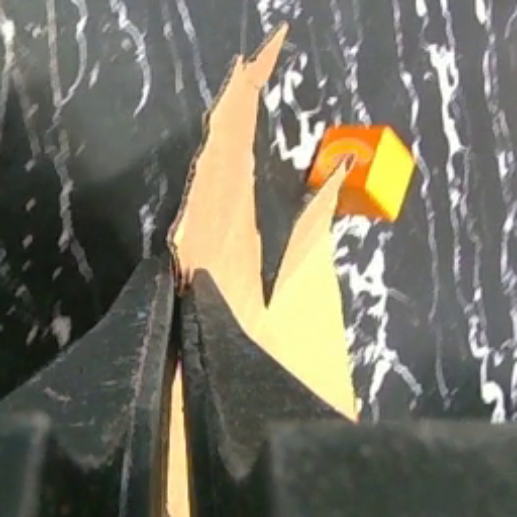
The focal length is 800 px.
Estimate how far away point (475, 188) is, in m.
0.45
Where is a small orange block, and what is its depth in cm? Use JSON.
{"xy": [376, 158], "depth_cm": 31.1}
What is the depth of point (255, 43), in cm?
29.6
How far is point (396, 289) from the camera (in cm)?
38.8
